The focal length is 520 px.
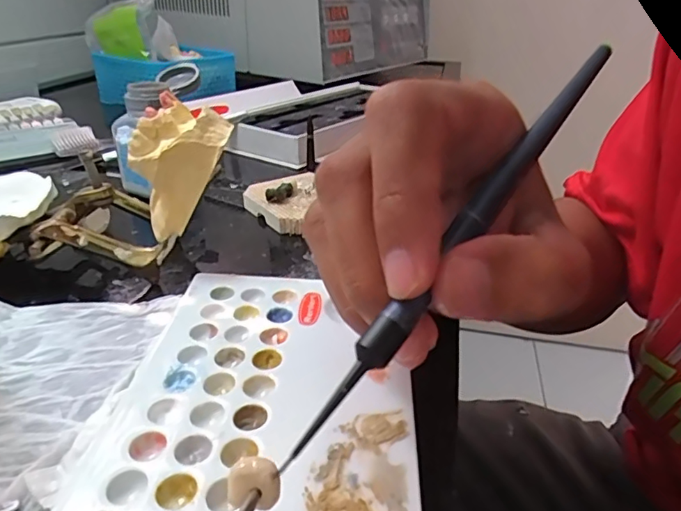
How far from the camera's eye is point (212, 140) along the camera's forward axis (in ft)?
0.743

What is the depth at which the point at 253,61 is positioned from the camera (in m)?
0.749

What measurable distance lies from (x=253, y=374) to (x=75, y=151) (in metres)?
0.316

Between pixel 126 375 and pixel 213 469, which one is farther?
pixel 126 375

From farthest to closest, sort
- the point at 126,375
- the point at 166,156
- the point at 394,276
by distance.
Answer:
the point at 166,156 → the point at 126,375 → the point at 394,276

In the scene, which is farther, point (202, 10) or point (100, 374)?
point (202, 10)

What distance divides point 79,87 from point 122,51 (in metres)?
0.231

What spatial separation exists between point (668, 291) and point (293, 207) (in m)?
0.212

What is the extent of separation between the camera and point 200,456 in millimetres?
153

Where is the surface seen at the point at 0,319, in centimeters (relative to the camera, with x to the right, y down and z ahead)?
(-14.1, 2.6, 21.6)

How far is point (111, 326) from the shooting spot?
0.714 feet

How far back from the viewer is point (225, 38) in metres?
0.715

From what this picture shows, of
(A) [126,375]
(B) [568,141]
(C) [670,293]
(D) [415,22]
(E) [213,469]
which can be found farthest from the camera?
(B) [568,141]

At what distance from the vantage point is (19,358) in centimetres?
19.7

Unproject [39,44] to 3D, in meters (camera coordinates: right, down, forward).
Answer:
(-0.448, -0.314, 0.775)

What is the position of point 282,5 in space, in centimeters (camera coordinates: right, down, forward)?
(-8.4, -36.1, 75.2)

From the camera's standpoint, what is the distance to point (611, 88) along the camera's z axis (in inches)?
41.74

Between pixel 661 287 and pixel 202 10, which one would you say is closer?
pixel 661 287

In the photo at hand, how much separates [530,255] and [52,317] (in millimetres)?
196

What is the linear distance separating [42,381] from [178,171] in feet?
0.316

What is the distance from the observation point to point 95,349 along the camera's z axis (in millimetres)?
203

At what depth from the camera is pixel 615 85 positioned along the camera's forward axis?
1057 mm

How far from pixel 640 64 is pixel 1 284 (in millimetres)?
1163
